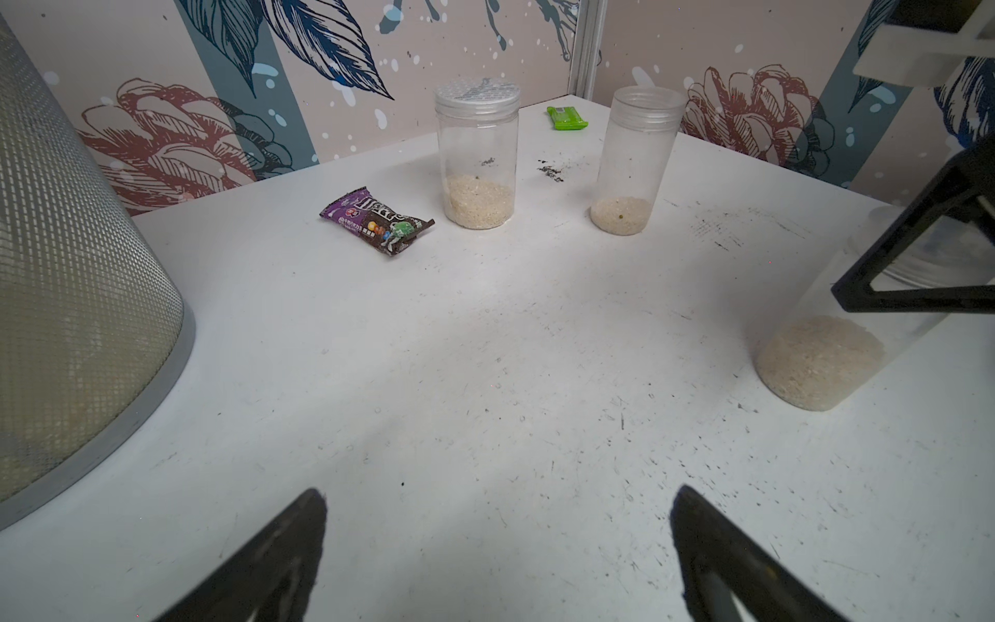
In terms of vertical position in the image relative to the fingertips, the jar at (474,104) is further up.
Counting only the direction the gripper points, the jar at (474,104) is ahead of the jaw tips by 28.3 cm.
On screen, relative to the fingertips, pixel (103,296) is higher.
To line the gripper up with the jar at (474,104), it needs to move 1.7 cm to the left.
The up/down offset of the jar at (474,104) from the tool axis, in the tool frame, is 9.5 cm up.
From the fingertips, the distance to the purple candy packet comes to 29.9 cm.
